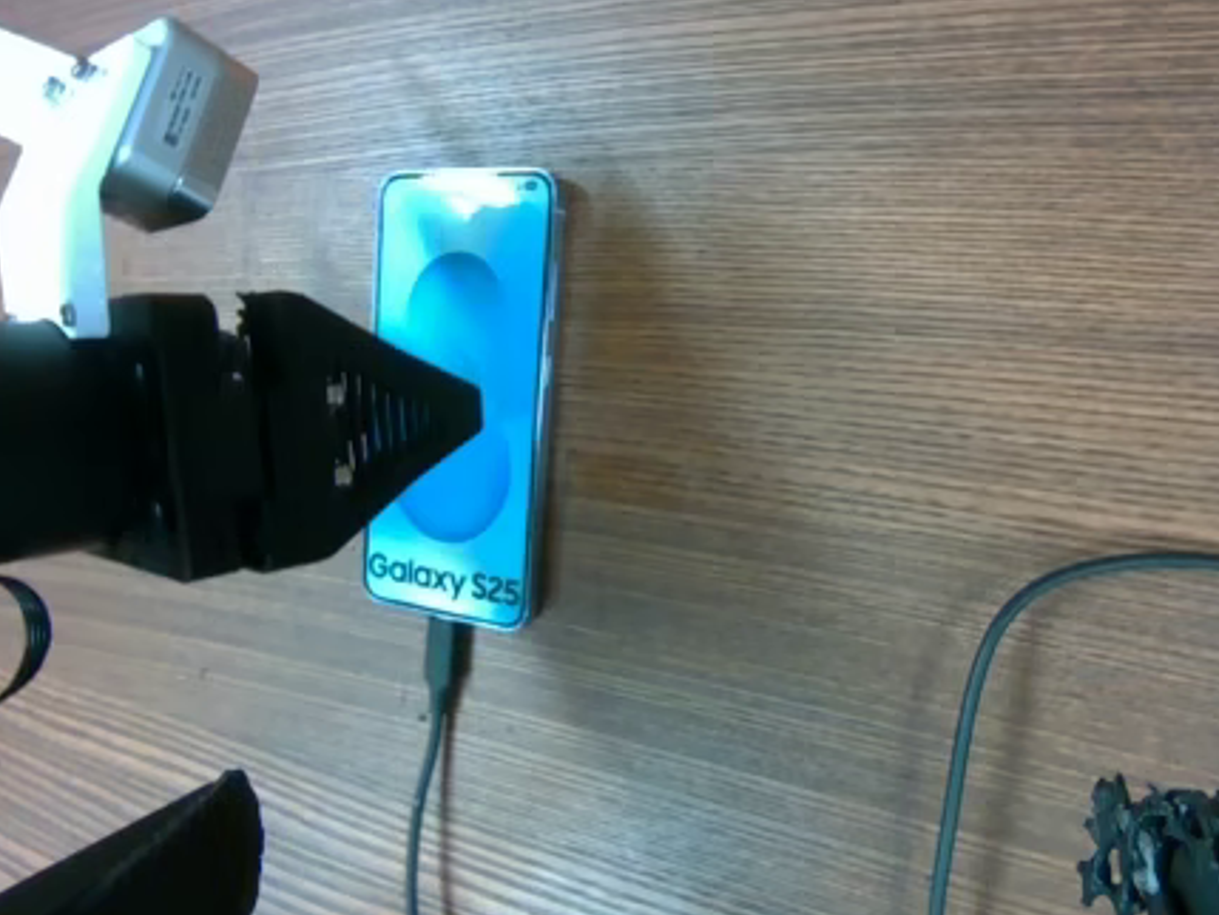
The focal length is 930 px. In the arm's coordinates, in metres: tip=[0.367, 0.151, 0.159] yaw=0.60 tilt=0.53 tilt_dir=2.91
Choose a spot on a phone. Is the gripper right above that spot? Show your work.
Phone: pixel (470, 223)
Going straight down, the gripper lands at: (933, 596)
Gap right in the image ~ -0.146 m
Gap up in the image ~ 0.112 m
Image right, in the arm's axes = (cos(yaw), sin(yaw)) = (cos(0.60), sin(0.60)) = (0.825, 0.565)
Image up, in the arm's axes = (-sin(yaw), cos(yaw)) = (-0.565, 0.825)
Move = gap right * image right + gap up * image up = -0.146 * (0.825, 0.565) + 0.112 * (-0.565, 0.825) = (-0.184, 0.010) m
New position = tip + move = (0.367, 0.151) + (-0.184, 0.010) = (0.183, 0.161) m
Distance to move = sqrt((-0.184)**2 + 0.010**2) = 0.184 m
Lined up (within 0.02 m)? 0.184 >= 0.02, so no
